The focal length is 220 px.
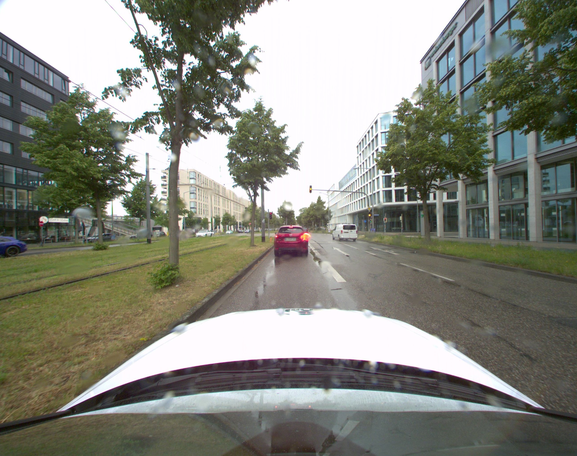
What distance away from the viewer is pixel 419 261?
9416 millimetres

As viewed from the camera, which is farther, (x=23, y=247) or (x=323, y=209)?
(x=323, y=209)

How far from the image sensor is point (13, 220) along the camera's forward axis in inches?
1191

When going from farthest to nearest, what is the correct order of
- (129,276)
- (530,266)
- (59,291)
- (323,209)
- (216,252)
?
(323,209) → (216,252) → (530,266) → (129,276) → (59,291)

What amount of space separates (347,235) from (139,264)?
720 inches

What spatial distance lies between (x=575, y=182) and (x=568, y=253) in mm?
12606

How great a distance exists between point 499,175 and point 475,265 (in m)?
22.5

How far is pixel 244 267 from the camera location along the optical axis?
7.42 meters

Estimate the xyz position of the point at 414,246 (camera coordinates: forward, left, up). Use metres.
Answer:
(14.10, -7.94, -1.27)

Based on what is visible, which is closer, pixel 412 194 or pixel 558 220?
pixel 412 194

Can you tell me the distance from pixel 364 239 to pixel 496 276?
17754mm

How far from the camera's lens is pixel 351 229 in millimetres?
22708

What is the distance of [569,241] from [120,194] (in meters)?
35.9

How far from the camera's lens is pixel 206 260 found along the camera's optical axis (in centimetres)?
943

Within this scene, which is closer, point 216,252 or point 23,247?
point 216,252

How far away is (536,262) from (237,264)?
10.6m

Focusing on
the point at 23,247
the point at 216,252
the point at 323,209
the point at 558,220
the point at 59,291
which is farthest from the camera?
the point at 323,209

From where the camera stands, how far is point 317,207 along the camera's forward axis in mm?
67940

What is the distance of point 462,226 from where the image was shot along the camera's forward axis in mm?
26126

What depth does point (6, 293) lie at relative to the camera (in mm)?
4996

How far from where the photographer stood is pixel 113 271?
7.22m

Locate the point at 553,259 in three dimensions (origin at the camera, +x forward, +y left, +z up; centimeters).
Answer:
(827, -999, -124)

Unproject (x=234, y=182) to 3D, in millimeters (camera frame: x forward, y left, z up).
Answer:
(17474, 4728, 3501)
